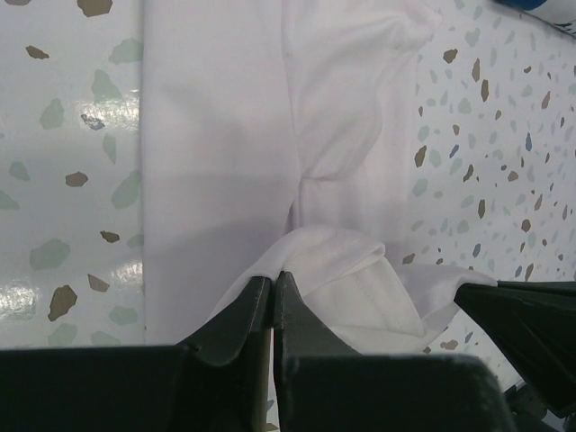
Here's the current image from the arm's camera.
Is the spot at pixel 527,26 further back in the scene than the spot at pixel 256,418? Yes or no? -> yes
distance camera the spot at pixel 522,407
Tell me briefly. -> 47.1cm, roughly.
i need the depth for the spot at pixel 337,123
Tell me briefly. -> Close to 24.9cm.
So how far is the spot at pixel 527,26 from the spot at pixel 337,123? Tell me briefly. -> Just about 26.8cm.
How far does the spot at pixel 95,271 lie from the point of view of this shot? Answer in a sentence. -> I'd estimate 19.7cm.
